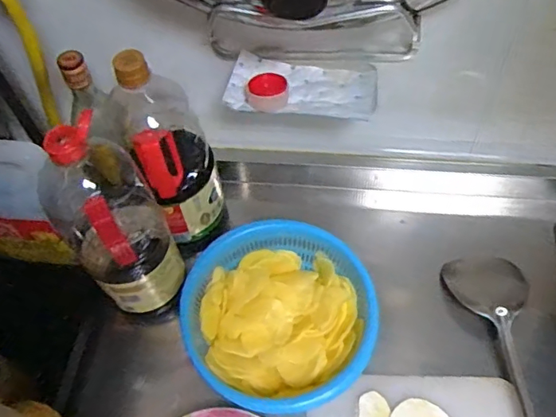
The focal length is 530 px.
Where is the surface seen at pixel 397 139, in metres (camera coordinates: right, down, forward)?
(0.165, -0.095, 0.739)

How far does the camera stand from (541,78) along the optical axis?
25.08 inches

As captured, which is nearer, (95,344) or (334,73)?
(334,73)

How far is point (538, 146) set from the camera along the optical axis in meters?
0.698

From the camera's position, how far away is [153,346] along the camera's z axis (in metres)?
0.761

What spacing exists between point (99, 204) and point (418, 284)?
74.5 centimetres

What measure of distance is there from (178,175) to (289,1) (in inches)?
11.06

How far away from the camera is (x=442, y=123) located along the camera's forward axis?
70.9 cm

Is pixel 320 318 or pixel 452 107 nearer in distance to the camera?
pixel 320 318

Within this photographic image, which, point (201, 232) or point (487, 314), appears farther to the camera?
point (201, 232)

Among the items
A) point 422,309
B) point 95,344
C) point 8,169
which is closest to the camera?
point 8,169

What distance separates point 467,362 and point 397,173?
1.620ft

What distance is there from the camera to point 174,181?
2.074 ft

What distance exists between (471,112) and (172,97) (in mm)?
376

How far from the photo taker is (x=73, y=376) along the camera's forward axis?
65.6 centimetres

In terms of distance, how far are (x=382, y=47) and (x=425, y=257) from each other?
0.579m

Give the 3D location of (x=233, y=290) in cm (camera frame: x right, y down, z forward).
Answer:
(-5.3, 9.9, 64.4)

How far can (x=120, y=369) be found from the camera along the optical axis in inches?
28.58

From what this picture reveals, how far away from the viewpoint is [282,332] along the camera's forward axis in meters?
0.637

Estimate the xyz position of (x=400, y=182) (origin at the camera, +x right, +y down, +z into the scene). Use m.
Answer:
(0.177, -0.037, 0.773)

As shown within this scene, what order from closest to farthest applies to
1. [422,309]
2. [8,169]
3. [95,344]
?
[8,169], [95,344], [422,309]

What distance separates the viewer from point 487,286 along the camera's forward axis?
0.678 m

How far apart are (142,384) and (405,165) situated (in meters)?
0.489
